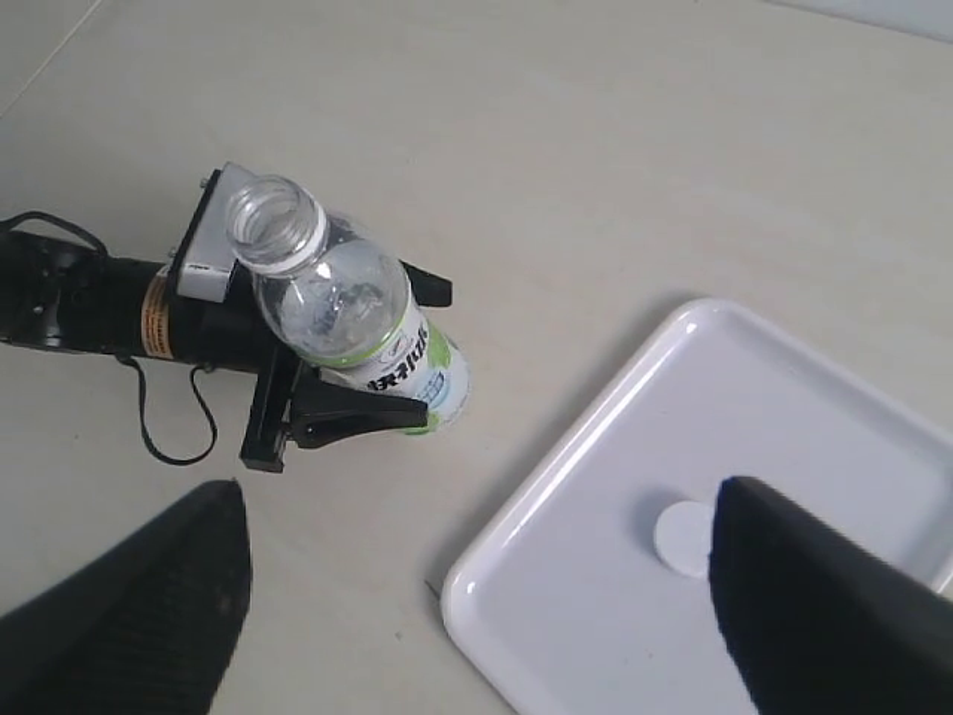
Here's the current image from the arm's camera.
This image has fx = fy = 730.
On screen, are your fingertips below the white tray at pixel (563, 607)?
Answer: No.
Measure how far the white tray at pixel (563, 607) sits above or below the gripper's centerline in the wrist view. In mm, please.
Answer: 223 mm down.
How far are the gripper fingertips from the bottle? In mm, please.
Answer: 193 mm.
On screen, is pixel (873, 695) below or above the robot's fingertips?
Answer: Below.
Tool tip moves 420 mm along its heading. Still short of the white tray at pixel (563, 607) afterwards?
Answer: No.
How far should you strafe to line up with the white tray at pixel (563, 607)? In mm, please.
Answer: 53 mm right.
